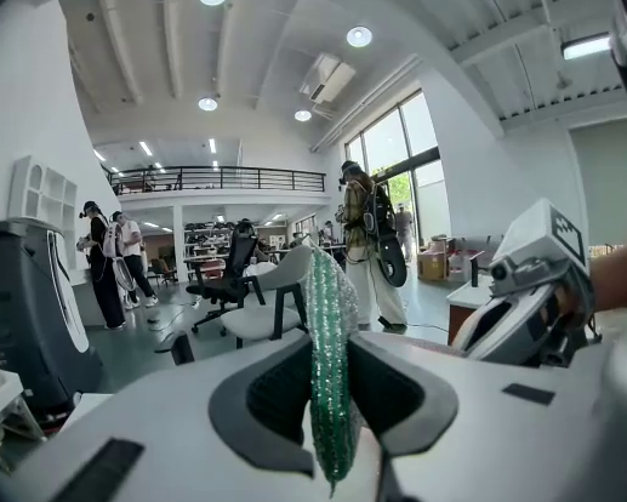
Input: Is pixel (169, 167) at less than 2 meters from the camera? Return a boolean.
Output: false
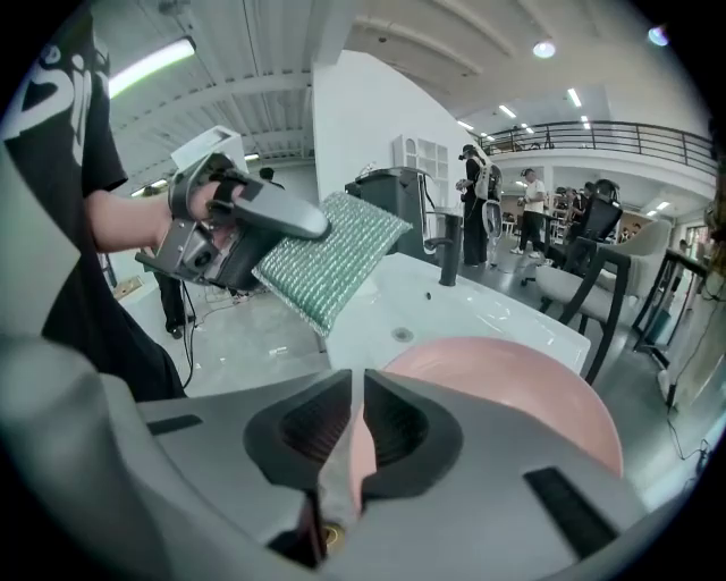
Input: Is pixel (448, 306) at less than 0.8 meters from the camera? Return a boolean.
Output: true
